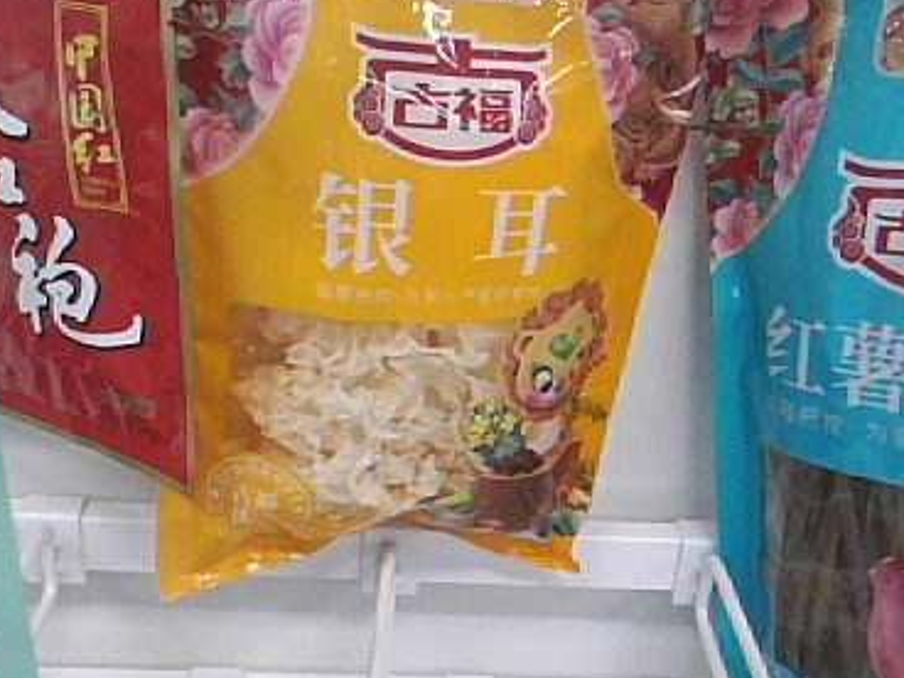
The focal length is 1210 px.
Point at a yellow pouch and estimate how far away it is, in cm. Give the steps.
Location: (421, 249)
Endpoints: (187, 235), (644, 271)
Size in pixels = sqrt((644 - 187)^2 + (271 - 235)^2) = 458 px
True size ≈ 16.9 cm
Distance = focal length * true size / size in pixels = 1210 * 16.9 / 458 = 44.6 cm
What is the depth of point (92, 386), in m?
0.45
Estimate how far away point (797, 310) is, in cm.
45.2
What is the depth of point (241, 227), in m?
0.41
